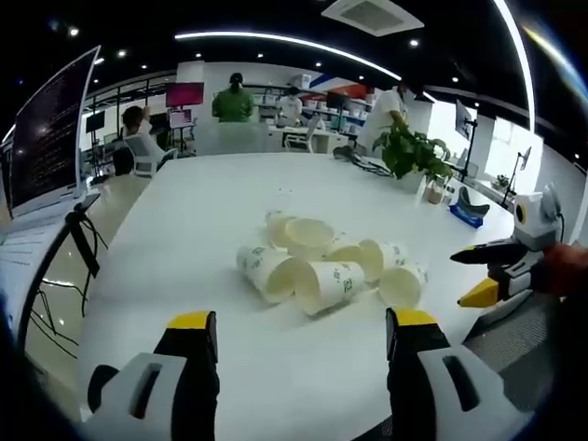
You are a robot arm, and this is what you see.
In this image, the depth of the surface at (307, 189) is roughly 658 mm.
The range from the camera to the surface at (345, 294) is 245 mm.
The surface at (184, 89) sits 1891 mm from the camera.
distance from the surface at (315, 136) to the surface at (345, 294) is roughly 3095 mm
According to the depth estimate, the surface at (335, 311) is 260 mm from the camera.
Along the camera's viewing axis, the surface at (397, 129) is 729 mm out.
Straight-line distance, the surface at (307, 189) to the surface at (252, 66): 4670 mm.
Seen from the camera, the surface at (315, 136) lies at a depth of 2965 mm.
